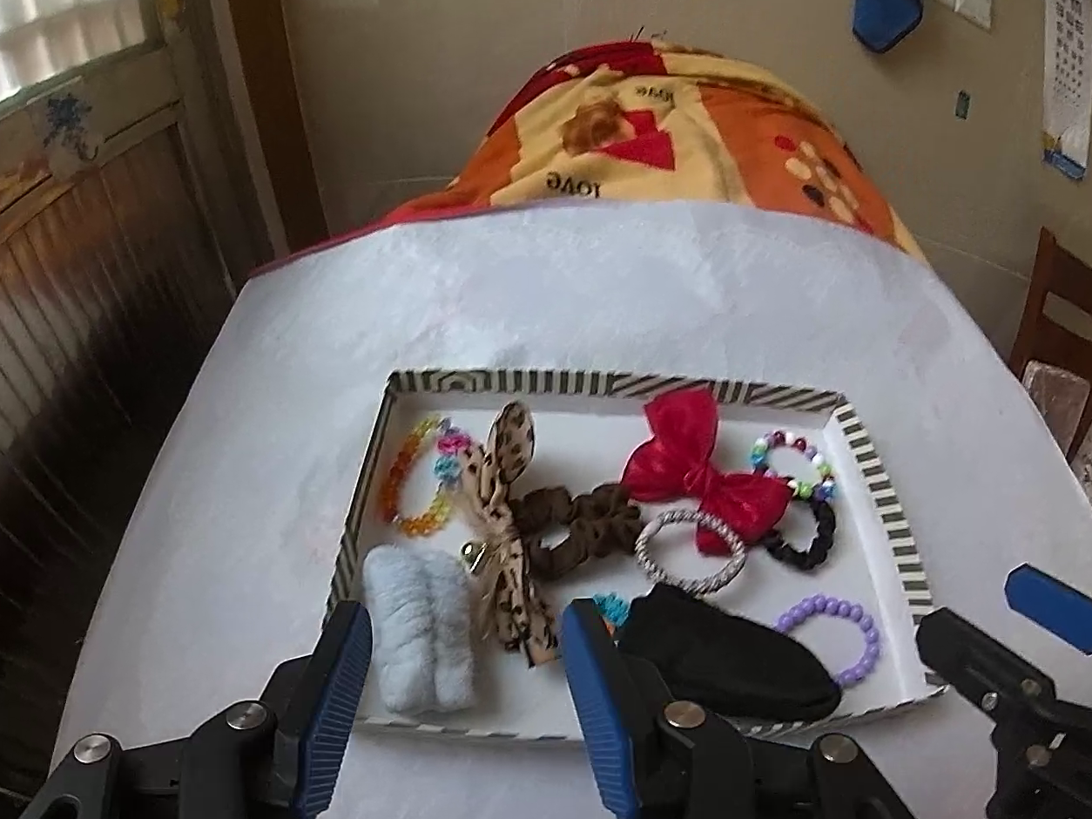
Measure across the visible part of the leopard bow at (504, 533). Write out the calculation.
Real size: about 11.8 cm
Endpoints: (492, 426), (517, 648)
Apparent size = sqrt((517 - 492)^2 + (648 - 426)^2) = 223 px
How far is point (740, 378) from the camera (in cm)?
36.6
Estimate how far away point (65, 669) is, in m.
0.35
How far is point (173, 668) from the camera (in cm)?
25.7
